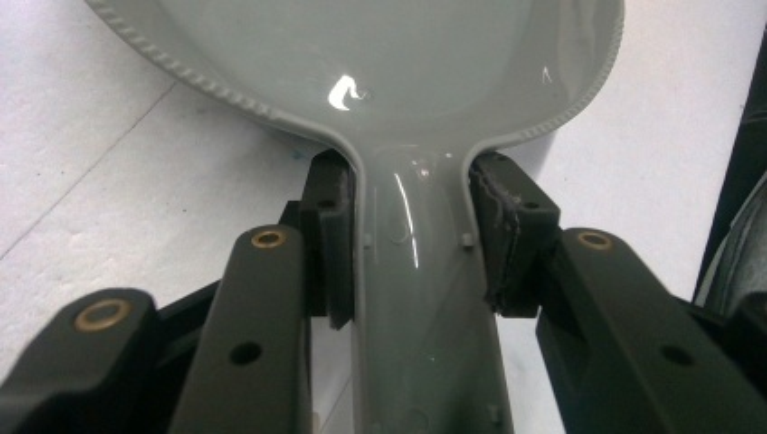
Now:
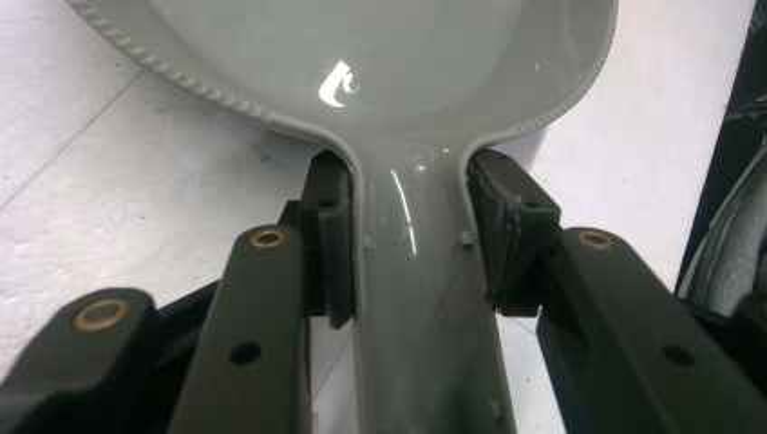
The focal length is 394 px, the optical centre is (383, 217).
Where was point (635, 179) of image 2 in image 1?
[654, 178]
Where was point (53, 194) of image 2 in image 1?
[104, 188]
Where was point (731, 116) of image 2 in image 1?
[747, 120]
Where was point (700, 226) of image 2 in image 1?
[721, 226]
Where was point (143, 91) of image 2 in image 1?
[185, 93]
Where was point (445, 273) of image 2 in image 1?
moved
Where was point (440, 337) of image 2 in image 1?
moved
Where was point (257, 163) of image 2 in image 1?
[290, 161]
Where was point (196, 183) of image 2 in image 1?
[233, 179]
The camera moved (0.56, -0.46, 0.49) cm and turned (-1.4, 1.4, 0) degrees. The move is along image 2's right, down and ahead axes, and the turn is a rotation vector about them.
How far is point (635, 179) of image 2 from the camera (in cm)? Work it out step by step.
In image 1: (654, 178)
Lens distortion: small
Without the rotation = (654, 178) rotated by (1.4, -1.4, 0) degrees = (641, 169)
Parallax in y = 169 - 179 = -10 px
Pixels from centre = 169 - 217 = -48 px
Depth = (focal length * move down - pixels from centre * move ahead) / parallax = (394 * (-0.46) - (-48) * 0.49) / (-10) = (-181.24 - (-23.52)) / (-10) = -157.72 / (-10) = 15.8 cm
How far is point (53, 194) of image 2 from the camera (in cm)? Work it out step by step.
In image 1: (104, 188)
Lens distortion: small
Without the rotation = (104, 188) rotated by (1.4, -1.4, 0) degrees = (89, 178)
Parallax in x = 89 - 53 = 36 px
Pixels from centre = 89 - 383 = -294 px
Depth = (focal length * move right - pixels from centre * move ahead) / parallax = (394 * 0.56 - (-294) * 0.49) / 36 = (220.64 - (-144.06)) / 36 = 364.7 / 36 = 10.1 cm
